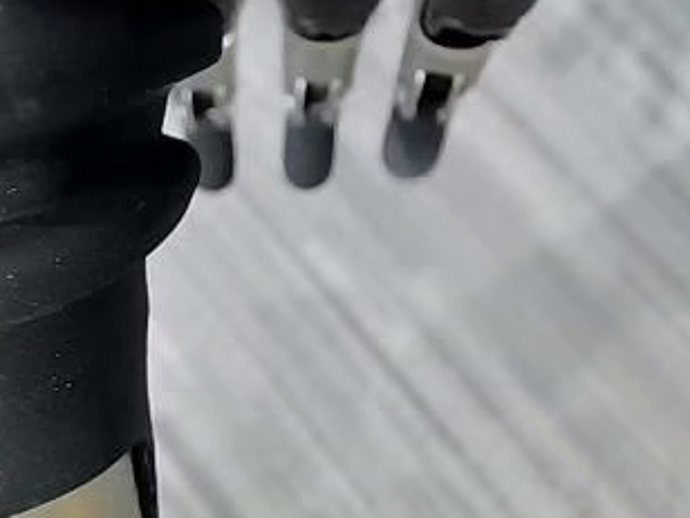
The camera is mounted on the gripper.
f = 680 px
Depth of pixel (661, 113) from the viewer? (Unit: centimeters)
Along the camera's viewing axis, pixel (661, 113) is 55.1 cm out.
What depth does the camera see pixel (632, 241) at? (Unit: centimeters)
Pixel (632, 241) is at a depth of 56.9 cm.
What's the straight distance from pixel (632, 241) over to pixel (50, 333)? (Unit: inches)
From pixel (632, 241) to pixel (50, 333) it is 22.2 in.
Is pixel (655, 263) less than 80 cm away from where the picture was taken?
yes
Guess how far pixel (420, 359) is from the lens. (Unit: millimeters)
In this image, the depth of pixel (420, 359) is roughly 631 mm.
